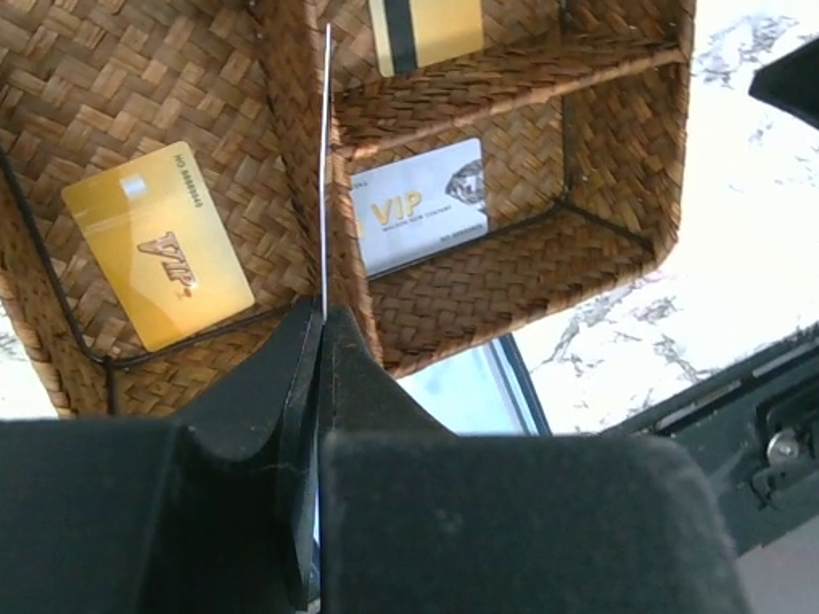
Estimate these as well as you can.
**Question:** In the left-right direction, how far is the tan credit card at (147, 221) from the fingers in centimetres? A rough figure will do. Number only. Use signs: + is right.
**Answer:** -8

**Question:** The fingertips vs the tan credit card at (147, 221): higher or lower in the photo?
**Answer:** lower

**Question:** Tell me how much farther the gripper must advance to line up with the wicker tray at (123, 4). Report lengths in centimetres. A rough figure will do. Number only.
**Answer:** 14

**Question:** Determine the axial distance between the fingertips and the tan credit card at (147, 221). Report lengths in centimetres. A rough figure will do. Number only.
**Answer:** 10

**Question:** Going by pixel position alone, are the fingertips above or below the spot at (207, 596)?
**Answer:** above

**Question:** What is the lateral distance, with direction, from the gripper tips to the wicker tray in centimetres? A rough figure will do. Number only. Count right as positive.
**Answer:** -8

